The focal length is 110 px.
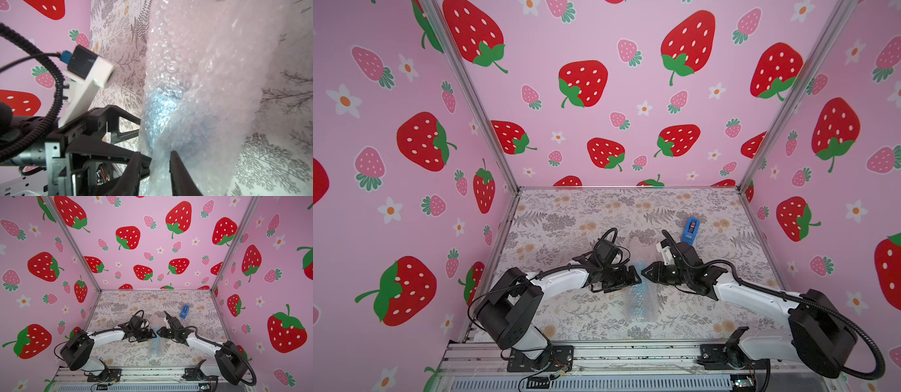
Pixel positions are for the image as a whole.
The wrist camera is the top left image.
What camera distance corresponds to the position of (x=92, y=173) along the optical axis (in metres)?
0.114

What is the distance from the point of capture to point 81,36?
0.572 metres

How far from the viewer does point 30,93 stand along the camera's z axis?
1.570 ft

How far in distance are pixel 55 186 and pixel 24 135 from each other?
0.061m

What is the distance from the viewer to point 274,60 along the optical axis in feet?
0.356

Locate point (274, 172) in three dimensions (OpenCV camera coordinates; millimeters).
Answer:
(119, 71, 109)

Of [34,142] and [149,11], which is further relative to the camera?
[149,11]

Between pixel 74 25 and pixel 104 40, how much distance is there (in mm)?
280

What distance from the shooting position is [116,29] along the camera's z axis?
1.119 feet

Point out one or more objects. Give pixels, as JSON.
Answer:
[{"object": "clear bubbled plastic wrap", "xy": [212, 67]}]

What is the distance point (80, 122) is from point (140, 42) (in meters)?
0.202

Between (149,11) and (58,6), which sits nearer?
(149,11)

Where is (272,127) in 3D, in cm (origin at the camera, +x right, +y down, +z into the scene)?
(11.8, 2.9, 11.0)

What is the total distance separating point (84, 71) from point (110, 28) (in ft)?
1.085

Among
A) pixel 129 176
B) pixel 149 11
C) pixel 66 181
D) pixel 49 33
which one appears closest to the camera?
pixel 129 176

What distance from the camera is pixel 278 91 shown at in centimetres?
10.7

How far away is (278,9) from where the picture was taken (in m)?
0.104

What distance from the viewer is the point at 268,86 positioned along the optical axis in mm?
112
